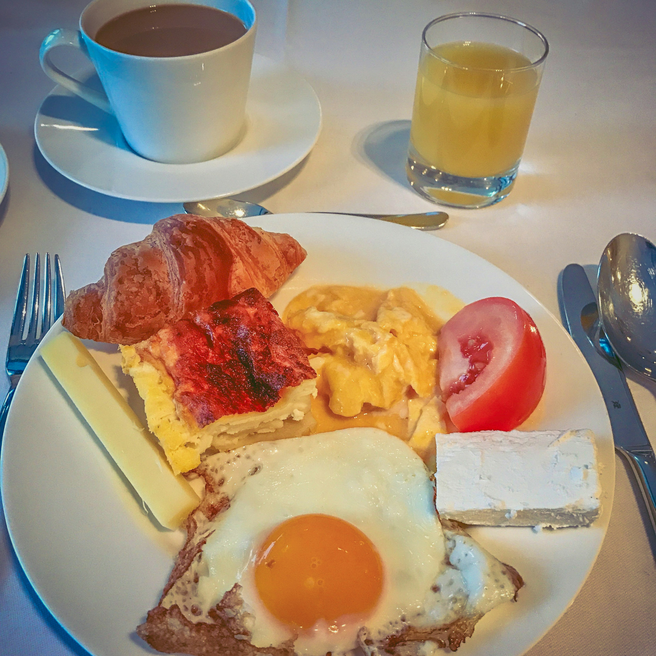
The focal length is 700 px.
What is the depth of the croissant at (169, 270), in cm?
29.2
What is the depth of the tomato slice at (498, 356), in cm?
27.5
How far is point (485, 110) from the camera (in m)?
0.354
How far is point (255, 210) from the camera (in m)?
0.360
